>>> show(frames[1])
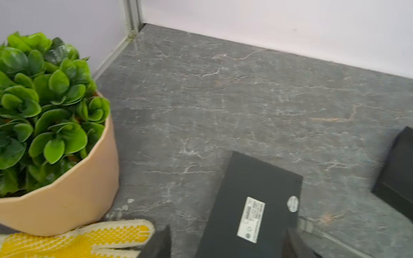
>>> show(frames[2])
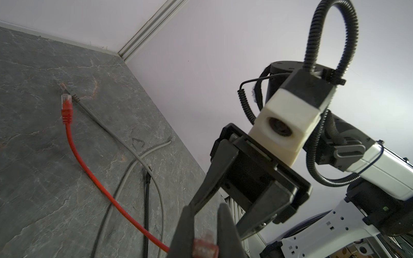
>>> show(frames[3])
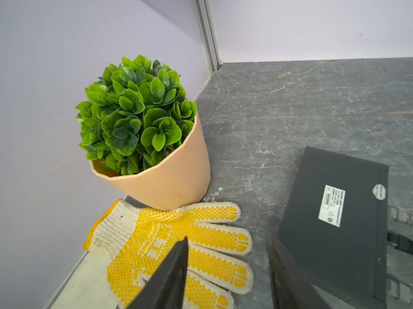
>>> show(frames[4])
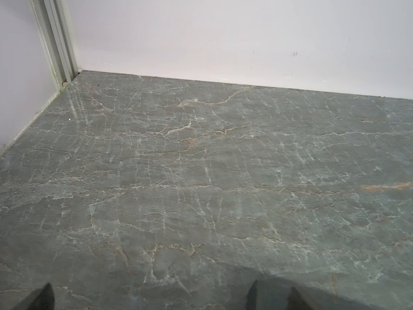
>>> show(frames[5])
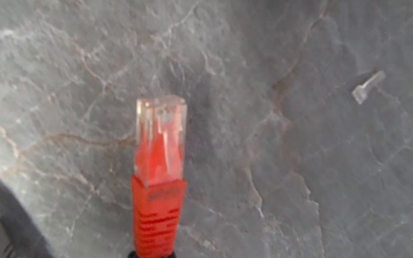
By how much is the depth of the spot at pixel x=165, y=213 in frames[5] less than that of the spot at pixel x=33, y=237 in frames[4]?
101 millimetres
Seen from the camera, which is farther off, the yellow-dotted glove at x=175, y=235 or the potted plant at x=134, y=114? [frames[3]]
the yellow-dotted glove
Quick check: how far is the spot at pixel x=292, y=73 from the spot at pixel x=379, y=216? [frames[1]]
288 millimetres
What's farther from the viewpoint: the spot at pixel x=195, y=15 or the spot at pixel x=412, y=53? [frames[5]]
the spot at pixel x=412, y=53
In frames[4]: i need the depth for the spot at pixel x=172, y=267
185 millimetres
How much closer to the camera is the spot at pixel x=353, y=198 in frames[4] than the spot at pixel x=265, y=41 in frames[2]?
372 millimetres
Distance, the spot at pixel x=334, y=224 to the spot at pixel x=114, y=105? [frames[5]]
111 millimetres
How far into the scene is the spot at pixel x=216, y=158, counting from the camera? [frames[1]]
368 millimetres
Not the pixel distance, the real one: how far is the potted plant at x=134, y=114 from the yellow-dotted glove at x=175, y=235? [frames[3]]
163 millimetres
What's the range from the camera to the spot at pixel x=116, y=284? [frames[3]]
231 millimetres
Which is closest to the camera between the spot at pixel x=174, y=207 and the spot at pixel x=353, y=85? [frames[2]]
the spot at pixel x=174, y=207
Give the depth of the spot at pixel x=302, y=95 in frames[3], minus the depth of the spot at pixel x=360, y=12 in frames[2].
-223 millimetres
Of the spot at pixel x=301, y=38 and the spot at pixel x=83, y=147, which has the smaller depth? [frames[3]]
the spot at pixel x=83, y=147
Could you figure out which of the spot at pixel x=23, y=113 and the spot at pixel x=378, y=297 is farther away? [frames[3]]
the spot at pixel x=23, y=113
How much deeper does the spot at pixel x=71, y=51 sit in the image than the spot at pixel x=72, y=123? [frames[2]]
103 millimetres
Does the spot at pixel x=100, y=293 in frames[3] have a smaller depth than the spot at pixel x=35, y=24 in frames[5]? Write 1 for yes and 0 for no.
0
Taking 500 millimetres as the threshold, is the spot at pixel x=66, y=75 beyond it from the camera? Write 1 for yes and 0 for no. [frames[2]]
0
